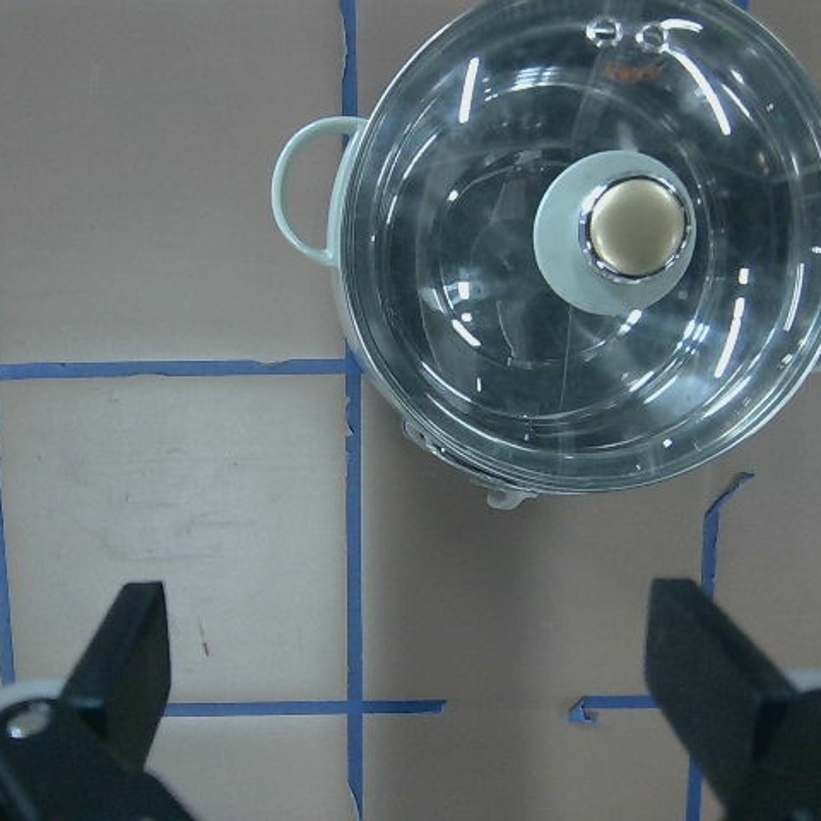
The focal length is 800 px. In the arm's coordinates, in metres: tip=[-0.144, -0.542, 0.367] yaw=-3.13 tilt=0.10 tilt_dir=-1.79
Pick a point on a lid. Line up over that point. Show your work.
Lid: pixel (597, 221)
Spot straight below the gripper: (366, 404)
Gap right in the picture ≈ 0.088 m
Gap up in the picture ≈ 0.093 m
Picture right, in the arm's axes = (cos(yaw), sin(yaw)) = (cos(-3.13), sin(-3.13)) = (-1.000, -0.012)
Picture up, in the arm's axes = (-sin(yaw), cos(yaw)) = (0.012, -1.000)
Move = gap right · picture right + gap up · picture up = 0.088 · (-1.000, -0.012) + 0.093 · (0.012, -1.000) = (-0.087, -0.094) m
Target = tip + move = (-0.144, -0.542) + (-0.087, -0.094) = (-0.231, -0.636) m
Distance to move = √((-0.087)² + (-0.094)²) = 0.128 m
Already lined up (within 0.02 m)? 0.128 ≥ 0.02, so no
